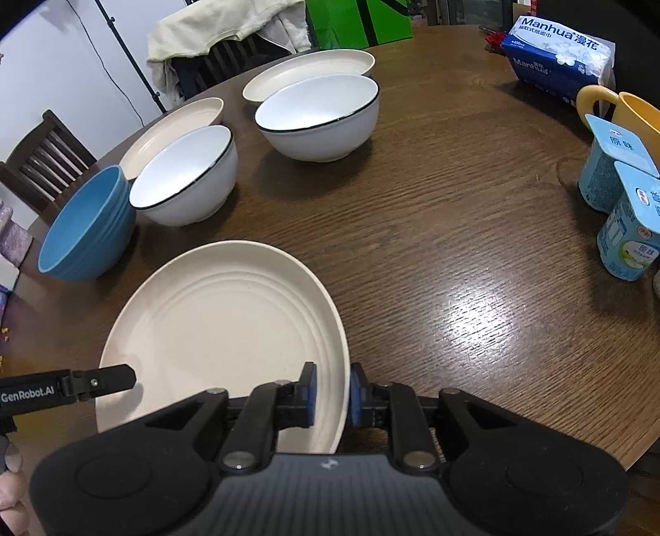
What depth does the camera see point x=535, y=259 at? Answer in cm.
Roughly 18.1 centimeters.

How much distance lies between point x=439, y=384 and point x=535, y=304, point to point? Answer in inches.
Roughly 3.3 inches.

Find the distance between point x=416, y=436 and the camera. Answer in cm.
Roughly 6.5 centimeters.

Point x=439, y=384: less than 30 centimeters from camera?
Yep.

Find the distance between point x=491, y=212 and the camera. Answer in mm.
Roughly 207 millimeters.

